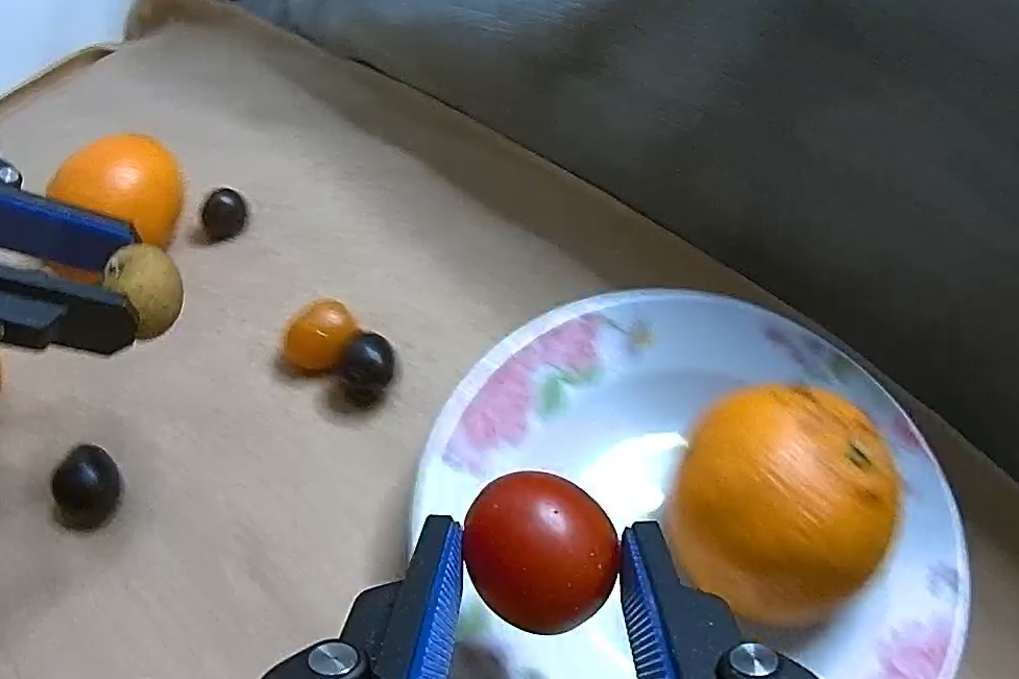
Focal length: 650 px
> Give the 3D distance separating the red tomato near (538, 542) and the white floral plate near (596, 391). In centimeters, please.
10.7
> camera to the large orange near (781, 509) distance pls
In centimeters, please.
15.3
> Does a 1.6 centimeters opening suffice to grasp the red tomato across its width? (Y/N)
N
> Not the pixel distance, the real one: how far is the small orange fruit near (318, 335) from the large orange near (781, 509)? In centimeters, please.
16.3
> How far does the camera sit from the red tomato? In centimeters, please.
11.5
